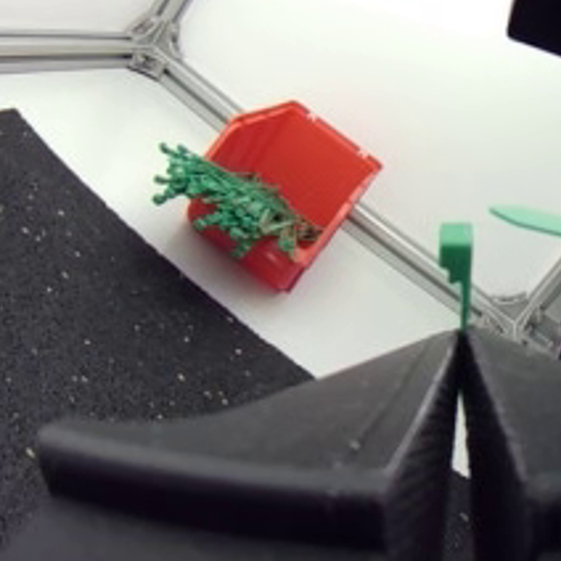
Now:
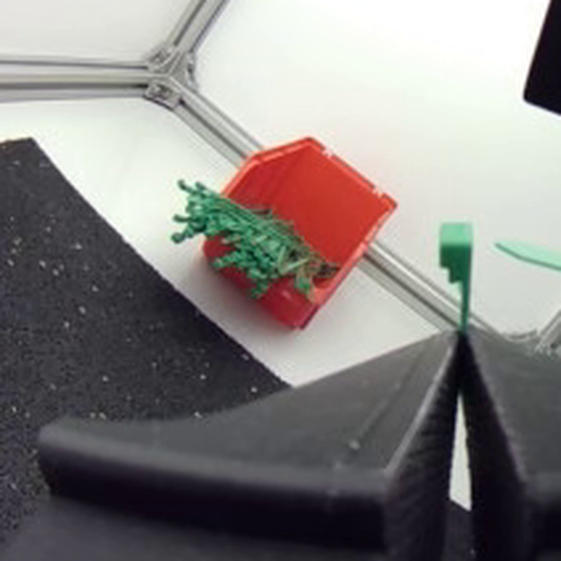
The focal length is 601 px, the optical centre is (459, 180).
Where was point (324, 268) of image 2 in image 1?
[309, 231]
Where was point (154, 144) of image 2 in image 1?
[138, 112]
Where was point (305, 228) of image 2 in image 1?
[290, 192]
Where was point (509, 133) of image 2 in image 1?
[495, 98]
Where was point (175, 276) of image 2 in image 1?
[158, 239]
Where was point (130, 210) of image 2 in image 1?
[117, 179]
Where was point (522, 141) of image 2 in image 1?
[508, 105]
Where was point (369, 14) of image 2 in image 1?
out of view
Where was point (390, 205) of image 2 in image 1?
[374, 166]
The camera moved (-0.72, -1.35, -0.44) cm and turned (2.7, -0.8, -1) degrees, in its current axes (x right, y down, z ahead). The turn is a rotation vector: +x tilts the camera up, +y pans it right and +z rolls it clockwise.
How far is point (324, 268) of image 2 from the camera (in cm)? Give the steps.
Same point in image 1: (309, 231)
Lens distortion: small
With the camera's turn undone = (309, 231) rotated by (-2.7, 0.8, 1) degrees = (316, 257)
Disparity in y = 257 - 268 = -11 px
Pixels from centre = 257 - 180 = 77 px
Depth = (focal length * move down - pixels from centre * move ahead) / disparity = (601 * (-1.35) - 77 * (-0.44)) / (-11) = (-811.35 - (-33.88)) / (-11) = -777.47 / (-11) = 70.7 cm
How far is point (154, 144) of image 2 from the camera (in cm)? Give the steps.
Same point in image 1: (138, 112)
Lens distortion: too large to triangulate
Depth by eye ~ 70.3 cm
